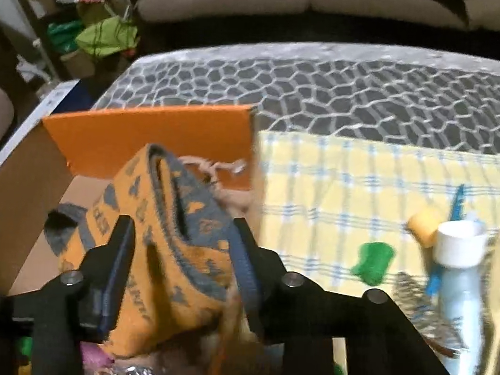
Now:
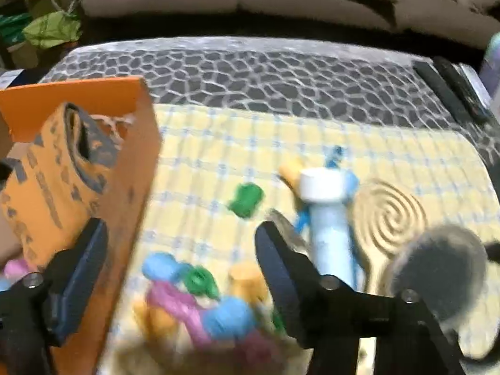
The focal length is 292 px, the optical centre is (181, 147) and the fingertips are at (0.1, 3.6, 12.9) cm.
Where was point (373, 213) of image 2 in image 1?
out of view
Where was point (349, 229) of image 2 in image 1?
[481, 295]
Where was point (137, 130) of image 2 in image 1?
[250, 184]
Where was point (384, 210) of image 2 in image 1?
out of view
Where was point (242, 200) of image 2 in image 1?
[371, 264]
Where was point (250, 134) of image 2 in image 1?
[369, 171]
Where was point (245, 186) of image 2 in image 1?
[374, 246]
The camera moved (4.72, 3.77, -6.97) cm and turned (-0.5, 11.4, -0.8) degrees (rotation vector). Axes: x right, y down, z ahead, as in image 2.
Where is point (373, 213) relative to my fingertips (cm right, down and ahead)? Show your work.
In image 1: out of view, so can't triangulate
Depth by eye ≈ 20.6 cm
Right of the camera ≈ 16.5 cm
Down from the camera ≈ 5.7 cm
Offset = (right, down, depth) − fingertips = (16.5, 5.7, 20.6) − (0.1, 3.6, 12.9) = (16.4, 2.1, 7.7) cm
Between the fingers? no
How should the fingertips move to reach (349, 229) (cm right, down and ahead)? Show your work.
In image 1: (481, 295)
Lens distortion: too large to triangulate
Depth by eye ≈ 21.0 cm
Right of the camera ≈ 14.2 cm
Down from the camera ≈ 6.9 cm
Offset = (right, down, depth) − fingertips = (14.2, 6.9, 21.0) − (0.1, 3.6, 12.9) = (14.1, 3.3, 8.1) cm
Between the fingers? no
